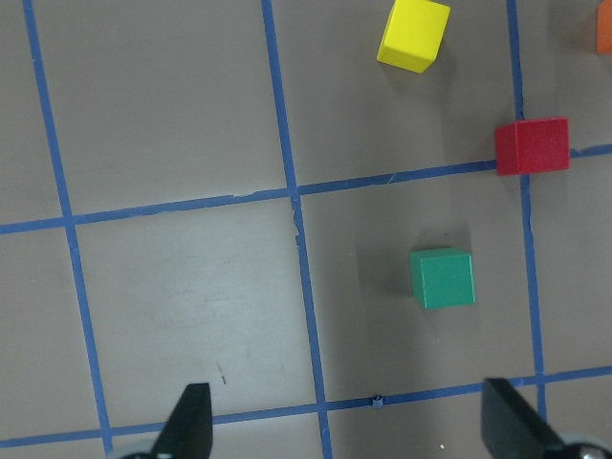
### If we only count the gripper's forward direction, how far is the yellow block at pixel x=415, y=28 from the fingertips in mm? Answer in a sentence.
Only counting the approach direction, the yellow block at pixel x=415, y=28 is forward of the fingertip plane by 255 millimetres.

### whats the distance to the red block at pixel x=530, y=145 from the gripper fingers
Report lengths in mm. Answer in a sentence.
The gap between the jaw tips and the red block at pixel x=530, y=145 is about 336 millimetres.

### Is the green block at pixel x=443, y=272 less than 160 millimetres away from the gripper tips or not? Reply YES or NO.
NO

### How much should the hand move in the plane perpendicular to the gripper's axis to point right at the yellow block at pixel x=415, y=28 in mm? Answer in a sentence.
Lining up the fingers on the yellow block at pixel x=415, y=28 means moving them 82 millimetres right and 212 millimetres up.

